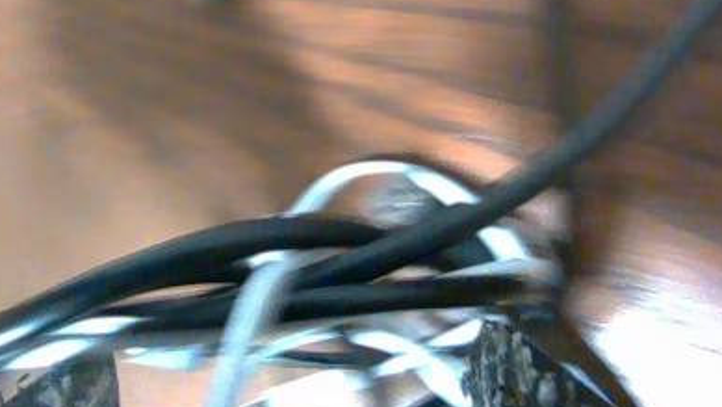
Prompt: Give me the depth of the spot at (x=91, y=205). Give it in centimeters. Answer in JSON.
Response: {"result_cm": 26.8}

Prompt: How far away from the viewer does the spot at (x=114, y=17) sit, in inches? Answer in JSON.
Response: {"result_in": 9.9}

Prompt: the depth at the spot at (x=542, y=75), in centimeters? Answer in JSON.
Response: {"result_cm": 14.2}

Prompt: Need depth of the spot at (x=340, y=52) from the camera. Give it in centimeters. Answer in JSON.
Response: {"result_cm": 17.7}

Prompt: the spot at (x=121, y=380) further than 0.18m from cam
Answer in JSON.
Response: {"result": true}

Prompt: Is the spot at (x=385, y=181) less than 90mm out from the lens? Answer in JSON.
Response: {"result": false}

